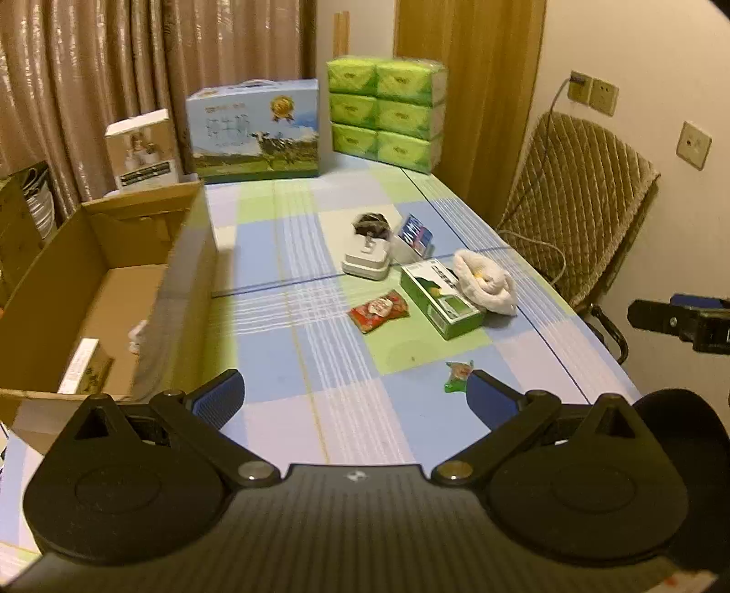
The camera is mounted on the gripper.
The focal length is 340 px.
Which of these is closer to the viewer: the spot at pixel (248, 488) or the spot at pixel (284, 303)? the spot at pixel (248, 488)
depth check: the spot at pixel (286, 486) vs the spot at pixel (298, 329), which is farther the spot at pixel (298, 329)
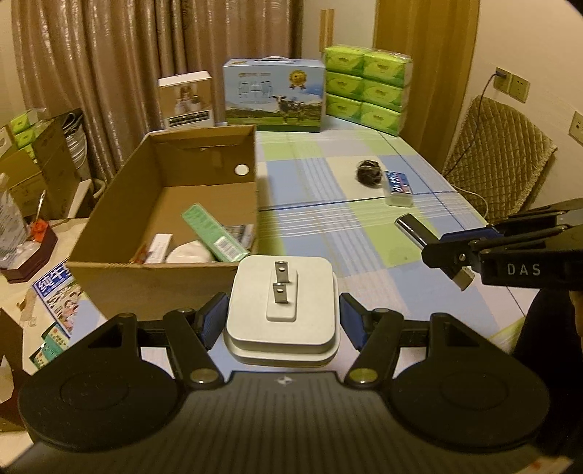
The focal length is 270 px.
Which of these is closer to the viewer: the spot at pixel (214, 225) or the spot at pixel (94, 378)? the spot at pixel (94, 378)
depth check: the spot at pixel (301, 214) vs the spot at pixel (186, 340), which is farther the spot at pixel (301, 214)
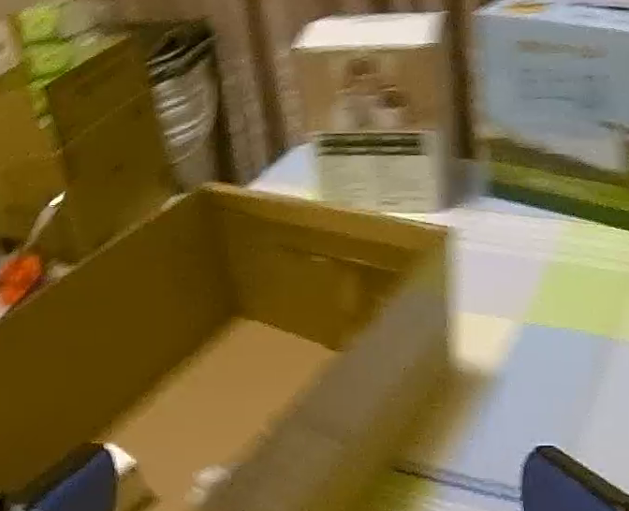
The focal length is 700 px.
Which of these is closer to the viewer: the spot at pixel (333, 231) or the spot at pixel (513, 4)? the spot at pixel (333, 231)
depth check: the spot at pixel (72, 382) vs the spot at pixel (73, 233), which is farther the spot at pixel (73, 233)
